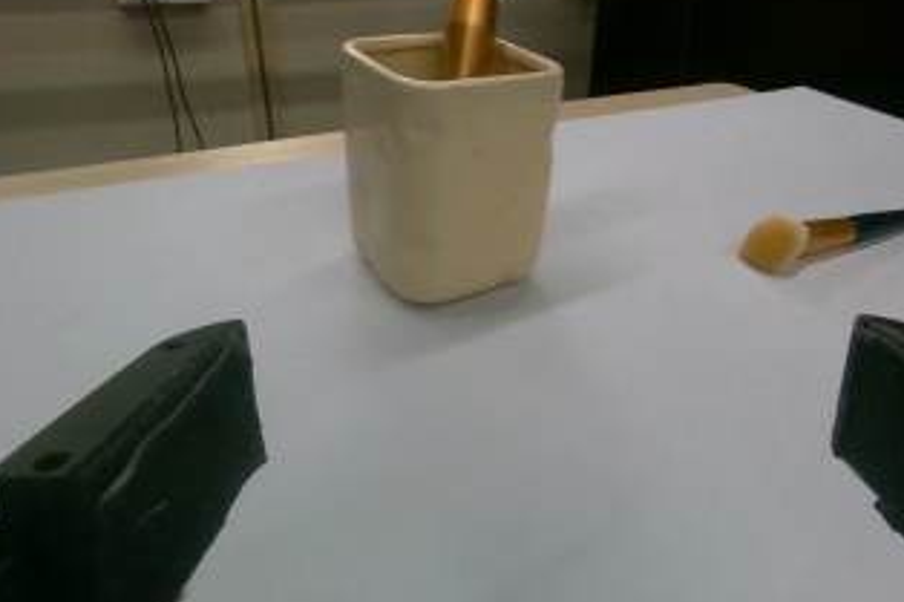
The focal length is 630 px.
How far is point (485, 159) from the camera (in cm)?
26.5
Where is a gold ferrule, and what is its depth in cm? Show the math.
Position in the image: (467, 36)
Edge pixels: (444, 33), (493, 33)
Size in pixels = 493 − 444 = 49 px
Physical size ≈ 2.3 cm
Distance from the camera = focal length × physical size / size in pixels = 630 × 2.3 / 49 = 29.6 cm
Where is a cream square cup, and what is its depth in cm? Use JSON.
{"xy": [447, 136], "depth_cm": 25.0}
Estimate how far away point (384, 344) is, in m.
0.28
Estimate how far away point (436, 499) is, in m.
0.21
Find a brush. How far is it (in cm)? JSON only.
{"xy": [781, 240], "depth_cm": 34.7}
